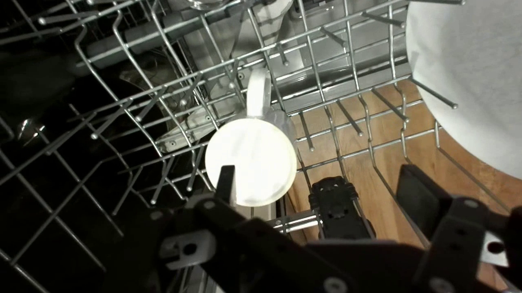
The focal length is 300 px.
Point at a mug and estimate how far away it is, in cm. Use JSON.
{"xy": [261, 161], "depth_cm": 25.6}
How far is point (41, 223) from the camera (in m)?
0.277
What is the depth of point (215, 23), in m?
0.314
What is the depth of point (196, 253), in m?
0.115
